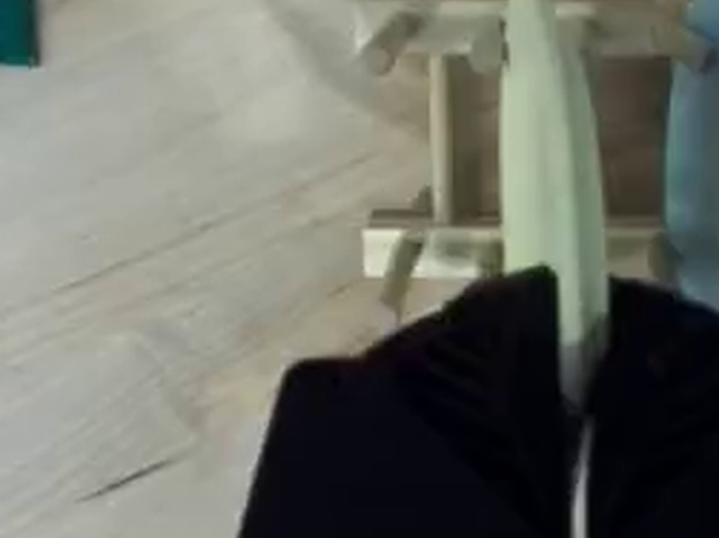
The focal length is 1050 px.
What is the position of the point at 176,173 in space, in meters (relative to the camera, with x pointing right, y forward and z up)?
(-0.054, 0.336, 0.030)

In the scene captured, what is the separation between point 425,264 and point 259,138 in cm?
6.3

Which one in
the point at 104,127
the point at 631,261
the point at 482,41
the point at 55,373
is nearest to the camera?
the point at 482,41

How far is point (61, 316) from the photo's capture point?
14.05 inches

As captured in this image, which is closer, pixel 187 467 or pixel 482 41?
pixel 482 41

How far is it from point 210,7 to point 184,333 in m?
0.104

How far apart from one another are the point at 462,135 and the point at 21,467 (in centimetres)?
18.5

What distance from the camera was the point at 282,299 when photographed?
345mm

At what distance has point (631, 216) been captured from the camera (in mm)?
316

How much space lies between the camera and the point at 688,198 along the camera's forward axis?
284 mm

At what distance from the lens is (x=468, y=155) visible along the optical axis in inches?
12.44

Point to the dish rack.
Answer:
(445,144)

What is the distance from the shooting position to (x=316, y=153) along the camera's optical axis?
328 millimetres

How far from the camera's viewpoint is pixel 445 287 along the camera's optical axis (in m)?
0.334

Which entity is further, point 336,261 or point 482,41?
point 336,261

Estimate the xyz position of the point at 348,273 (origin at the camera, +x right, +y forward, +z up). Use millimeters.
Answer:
(-3, 339, -1)

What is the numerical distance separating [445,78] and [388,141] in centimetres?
2.9

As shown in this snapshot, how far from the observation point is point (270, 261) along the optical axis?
34.2 cm

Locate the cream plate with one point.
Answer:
[542,130]
